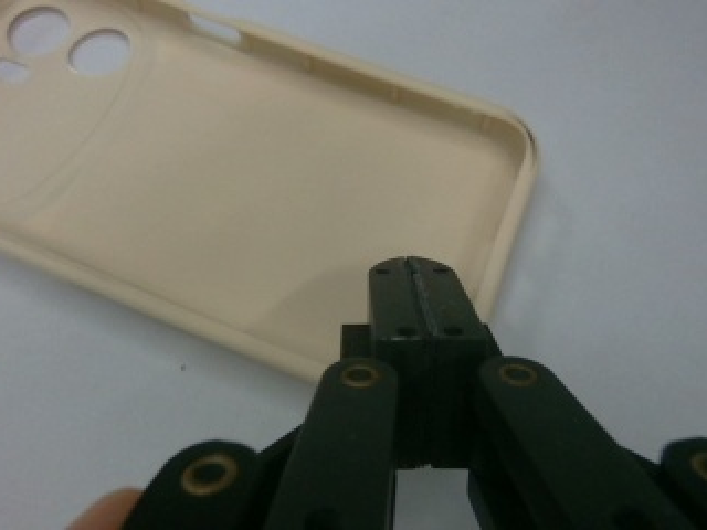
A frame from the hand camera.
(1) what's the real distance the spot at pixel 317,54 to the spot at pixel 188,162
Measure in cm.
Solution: 4.7
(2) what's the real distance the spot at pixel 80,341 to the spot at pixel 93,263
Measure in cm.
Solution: 2.0
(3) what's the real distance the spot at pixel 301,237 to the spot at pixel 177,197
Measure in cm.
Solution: 3.5
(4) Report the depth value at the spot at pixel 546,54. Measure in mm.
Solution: 148
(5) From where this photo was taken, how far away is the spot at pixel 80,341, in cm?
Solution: 11.5
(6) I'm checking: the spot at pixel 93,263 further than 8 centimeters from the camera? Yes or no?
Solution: Yes.
